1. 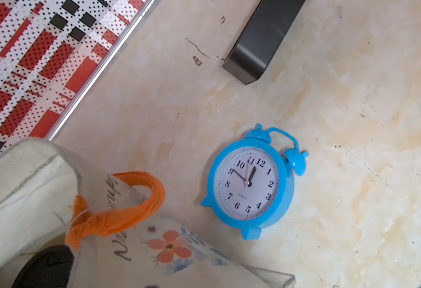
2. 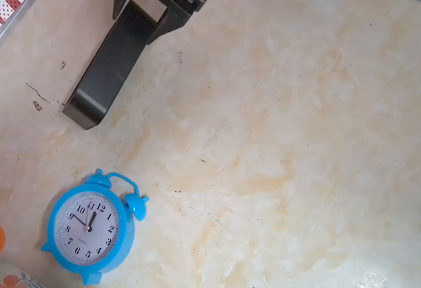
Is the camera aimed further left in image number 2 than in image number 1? no
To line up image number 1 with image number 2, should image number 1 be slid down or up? down
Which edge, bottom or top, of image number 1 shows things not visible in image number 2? bottom
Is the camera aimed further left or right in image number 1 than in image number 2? left
